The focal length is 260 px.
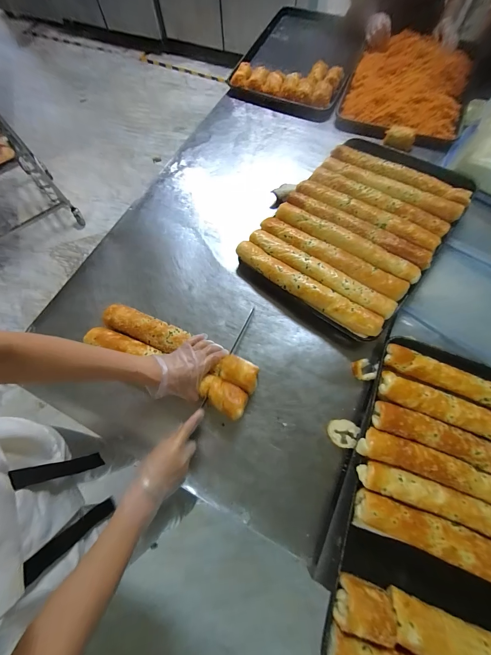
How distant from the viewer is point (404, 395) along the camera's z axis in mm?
510

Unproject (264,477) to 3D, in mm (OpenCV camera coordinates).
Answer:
(37, 295, 511)

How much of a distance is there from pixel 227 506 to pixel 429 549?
1.118ft

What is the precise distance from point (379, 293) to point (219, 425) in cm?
45.5

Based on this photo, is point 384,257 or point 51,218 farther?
point 51,218

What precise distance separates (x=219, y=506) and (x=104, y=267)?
639 millimetres

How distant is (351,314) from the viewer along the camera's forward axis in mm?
555

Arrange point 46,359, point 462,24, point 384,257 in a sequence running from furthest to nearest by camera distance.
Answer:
1. point 462,24
2. point 384,257
3. point 46,359

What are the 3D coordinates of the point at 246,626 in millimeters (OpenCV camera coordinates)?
(2, 1147, 996)

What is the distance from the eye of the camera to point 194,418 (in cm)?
50.1

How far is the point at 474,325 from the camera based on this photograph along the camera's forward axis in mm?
622

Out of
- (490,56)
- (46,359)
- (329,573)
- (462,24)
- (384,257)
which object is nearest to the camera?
(46,359)

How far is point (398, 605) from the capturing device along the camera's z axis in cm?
40.0

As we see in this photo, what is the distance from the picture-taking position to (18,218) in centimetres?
161.0

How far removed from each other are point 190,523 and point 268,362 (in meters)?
1.008

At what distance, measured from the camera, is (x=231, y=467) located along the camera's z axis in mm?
519

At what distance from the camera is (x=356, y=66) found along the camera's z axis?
2.990 ft

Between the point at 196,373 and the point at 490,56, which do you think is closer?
the point at 196,373

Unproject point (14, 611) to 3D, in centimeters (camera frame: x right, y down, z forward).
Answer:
(-30.6, 37.5, 34.4)

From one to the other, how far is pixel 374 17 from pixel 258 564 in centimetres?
214.6

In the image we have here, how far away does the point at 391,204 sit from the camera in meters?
0.672

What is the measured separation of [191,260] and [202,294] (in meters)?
0.104
